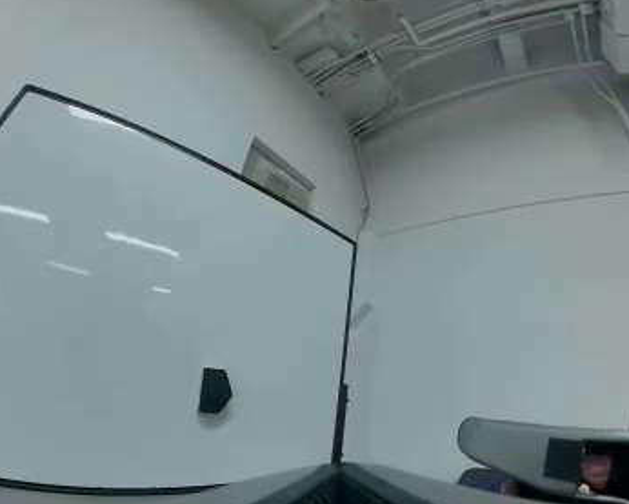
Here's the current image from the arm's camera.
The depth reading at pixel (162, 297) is 0.61 m.
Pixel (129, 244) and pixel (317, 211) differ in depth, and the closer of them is pixel (129, 244).
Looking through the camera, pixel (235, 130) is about 1.31 m away.
